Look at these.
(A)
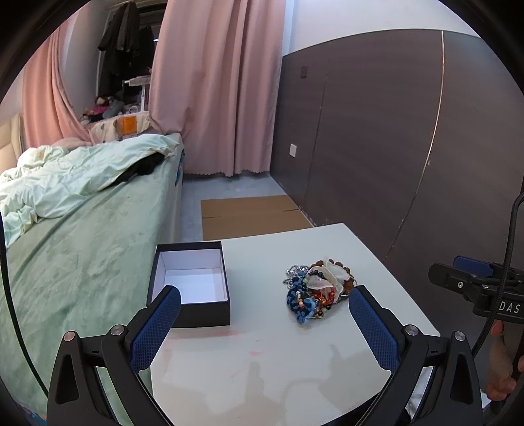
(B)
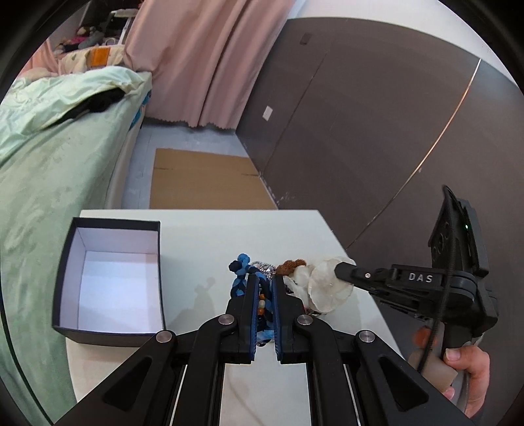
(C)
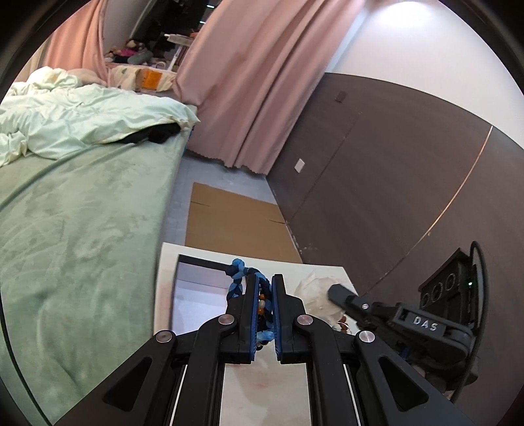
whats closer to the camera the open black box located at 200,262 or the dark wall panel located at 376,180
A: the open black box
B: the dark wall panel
A
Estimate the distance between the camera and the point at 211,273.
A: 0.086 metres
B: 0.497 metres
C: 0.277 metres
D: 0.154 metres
C
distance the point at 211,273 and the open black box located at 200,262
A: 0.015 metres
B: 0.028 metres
B
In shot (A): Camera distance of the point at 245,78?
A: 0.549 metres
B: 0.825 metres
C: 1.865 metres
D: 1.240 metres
D
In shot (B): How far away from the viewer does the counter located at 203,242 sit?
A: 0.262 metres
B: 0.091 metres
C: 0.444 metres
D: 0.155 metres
A
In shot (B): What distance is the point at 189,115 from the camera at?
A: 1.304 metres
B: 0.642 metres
A
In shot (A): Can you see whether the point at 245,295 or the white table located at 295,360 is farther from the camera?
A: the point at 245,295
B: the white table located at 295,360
A
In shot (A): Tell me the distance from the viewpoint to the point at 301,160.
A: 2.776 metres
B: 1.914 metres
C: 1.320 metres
C
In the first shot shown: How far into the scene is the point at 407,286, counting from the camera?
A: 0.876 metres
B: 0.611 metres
B
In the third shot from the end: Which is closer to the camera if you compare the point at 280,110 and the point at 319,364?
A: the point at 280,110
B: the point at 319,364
B
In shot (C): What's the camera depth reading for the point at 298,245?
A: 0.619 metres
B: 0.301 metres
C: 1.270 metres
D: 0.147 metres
C
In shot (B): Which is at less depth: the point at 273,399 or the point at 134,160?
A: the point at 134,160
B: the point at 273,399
B
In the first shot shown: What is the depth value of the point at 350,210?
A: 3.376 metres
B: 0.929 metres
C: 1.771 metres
B
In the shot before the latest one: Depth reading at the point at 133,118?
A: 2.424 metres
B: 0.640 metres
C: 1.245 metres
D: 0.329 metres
B
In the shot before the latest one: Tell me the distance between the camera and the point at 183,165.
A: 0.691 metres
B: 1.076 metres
B
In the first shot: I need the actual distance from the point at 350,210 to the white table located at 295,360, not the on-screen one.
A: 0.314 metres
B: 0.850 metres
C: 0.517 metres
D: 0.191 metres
B
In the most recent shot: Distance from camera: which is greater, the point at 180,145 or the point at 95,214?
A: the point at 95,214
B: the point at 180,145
B
